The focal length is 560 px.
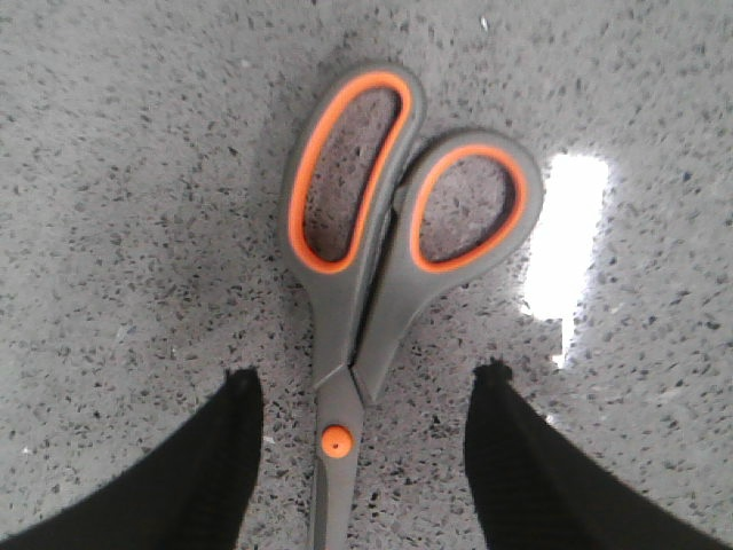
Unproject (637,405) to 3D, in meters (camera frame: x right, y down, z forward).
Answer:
(0.086, 0.048, 0.181)

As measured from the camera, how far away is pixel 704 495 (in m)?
0.180

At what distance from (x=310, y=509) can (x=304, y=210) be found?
0.100 metres

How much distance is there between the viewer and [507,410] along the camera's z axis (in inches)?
3.79

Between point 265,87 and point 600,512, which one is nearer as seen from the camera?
point 600,512

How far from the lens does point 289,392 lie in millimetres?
193

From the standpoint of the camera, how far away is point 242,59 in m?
0.188

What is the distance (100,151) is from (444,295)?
126 mm

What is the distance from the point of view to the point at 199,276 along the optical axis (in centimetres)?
19.3

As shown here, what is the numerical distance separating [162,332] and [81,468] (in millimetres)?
56

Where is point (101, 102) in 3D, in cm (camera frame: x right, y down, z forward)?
(-9.0, -5.0, 19.2)

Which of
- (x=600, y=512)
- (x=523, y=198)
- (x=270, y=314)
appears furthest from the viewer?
(x=270, y=314)

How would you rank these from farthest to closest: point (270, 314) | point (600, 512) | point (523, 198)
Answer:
point (270, 314)
point (523, 198)
point (600, 512)

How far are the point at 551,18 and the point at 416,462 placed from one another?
0.149m

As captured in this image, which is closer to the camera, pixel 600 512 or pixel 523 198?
pixel 600 512

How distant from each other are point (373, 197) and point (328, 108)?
32mm

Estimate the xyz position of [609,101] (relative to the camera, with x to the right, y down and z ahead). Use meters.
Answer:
(0.076, -0.047, 0.178)

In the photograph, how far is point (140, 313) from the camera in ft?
0.640

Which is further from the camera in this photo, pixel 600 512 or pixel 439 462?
pixel 439 462

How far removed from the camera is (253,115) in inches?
7.41

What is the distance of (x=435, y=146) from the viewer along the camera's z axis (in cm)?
17.5

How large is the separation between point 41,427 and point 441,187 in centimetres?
16.2

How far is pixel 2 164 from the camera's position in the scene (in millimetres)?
197
